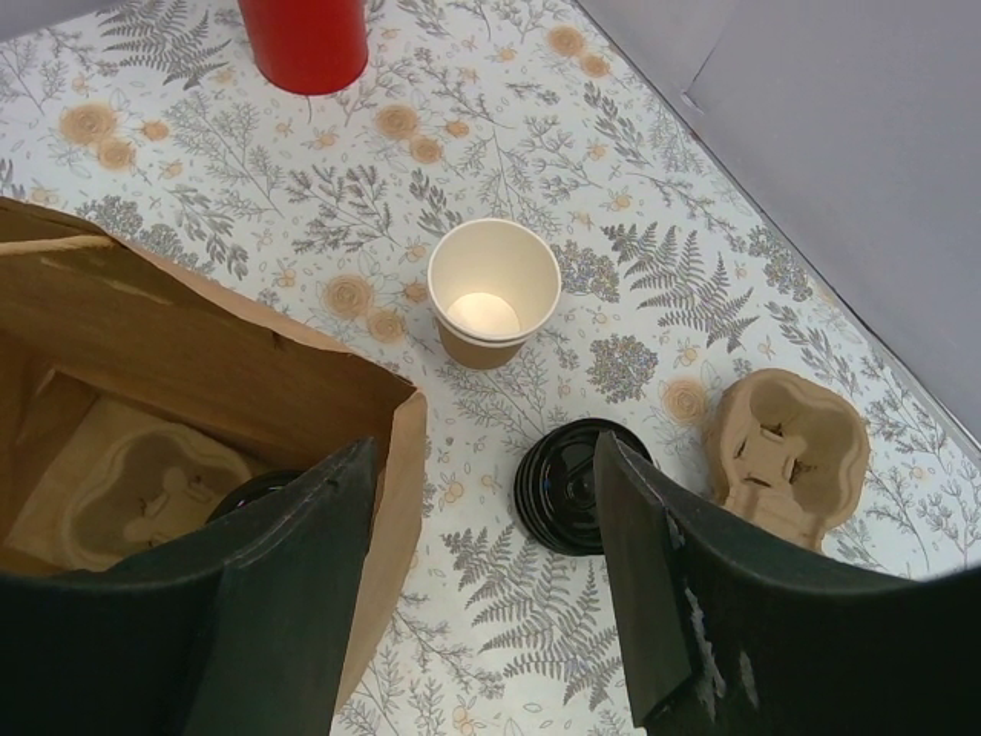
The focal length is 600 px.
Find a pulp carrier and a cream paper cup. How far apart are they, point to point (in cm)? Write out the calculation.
Pulp carrier: at (785, 453), depth ≈ 46.2 cm
Cream paper cup: at (494, 292), depth ≈ 47.4 cm
Difference across the image ≈ 25.7 cm
Depth difference = 47.4 - 46.2 = 1.2 cm
Total distance = sqrt(difference across the image^2 + depth difference^2) = sqrt(25.7^2 + 1.2^2) = 25.7 cm
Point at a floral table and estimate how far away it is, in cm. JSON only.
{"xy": [646, 200], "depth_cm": 55.4}
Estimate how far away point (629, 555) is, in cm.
11.4
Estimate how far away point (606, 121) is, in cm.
58.0
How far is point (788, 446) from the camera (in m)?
0.464
